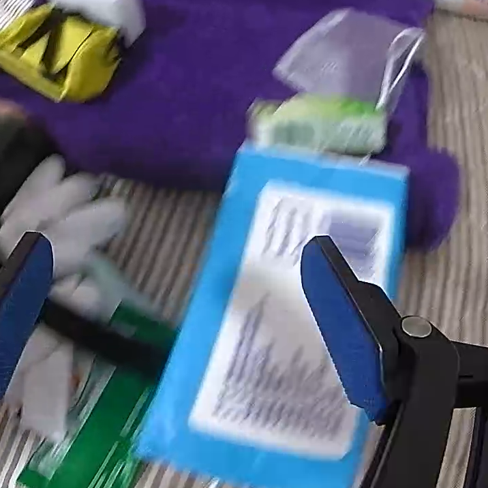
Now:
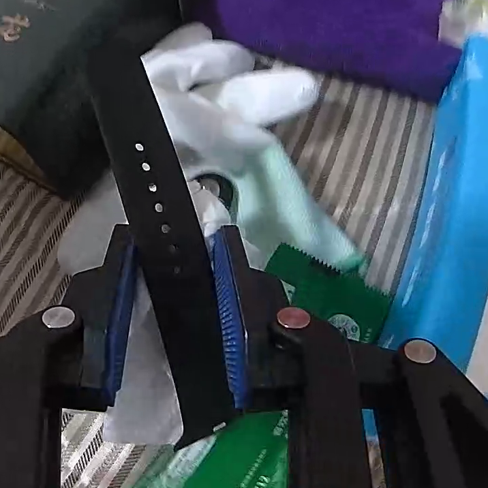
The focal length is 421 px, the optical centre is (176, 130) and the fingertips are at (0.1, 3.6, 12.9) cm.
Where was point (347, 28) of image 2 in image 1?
[174, 142]
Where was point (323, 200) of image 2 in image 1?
[146, 291]
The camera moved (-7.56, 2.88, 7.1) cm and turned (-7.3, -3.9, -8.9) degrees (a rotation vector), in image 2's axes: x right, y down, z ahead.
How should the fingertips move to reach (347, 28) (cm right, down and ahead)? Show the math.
Match in image 1: (174, 142)
Lens distortion: too large to triangulate
Estimated depth ≈ 18.0 cm
Right of the camera ≈ 7.9 cm
Down from the camera ≈ -4.7 cm
From the fingertips = (right, down, depth) − fingertips = (7.9, -4.7, 18.0) − (0.1, 3.6, 12.9) = (7.8, -8.3, 5.1) cm
Between the fingers? no
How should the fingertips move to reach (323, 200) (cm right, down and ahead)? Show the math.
Match in image 1: (146, 291)
Lens distortion: small
With the camera's turn undone = (146, 291) rotated by (7.3, 3.9, 8.9) degrees = (156, 228)
Disparity in x = 156 − 323 = -167 px
Pixels from centre = 156 − 176 = -20 px
Depth = (focal length × move right − pixels from centre × move ahead) / disparity = (421 × (-7.56) − (-20) × 7.1) / (-167) = (-3182.76 − (-142)) / (-167) = -3040.76 / (-167) = 18.2 cm
Right of the camera ≈ 6.7 cm
Down from the camera ≈ 3.2 cm
From the fingertips = (right, down, depth) − fingertips = (6.7, 3.2, 18.2) − (0.1, 3.6, 12.9) = (6.6, -0.4, 5.3) cm
Between the fingers? no
